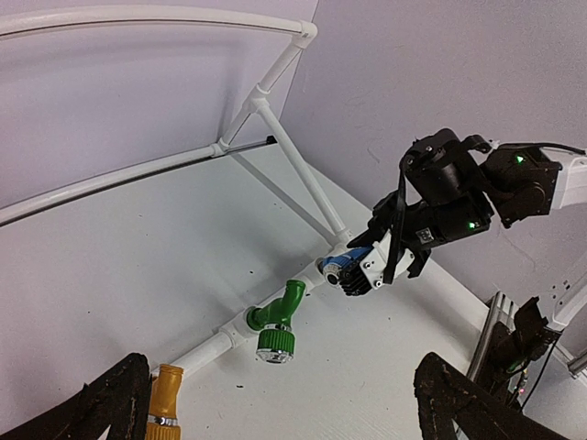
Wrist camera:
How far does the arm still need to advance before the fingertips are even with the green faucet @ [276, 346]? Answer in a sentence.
Looking down the gripper's axis, the fingertips are behind the green faucet @ [276, 346] by 5.6 in.
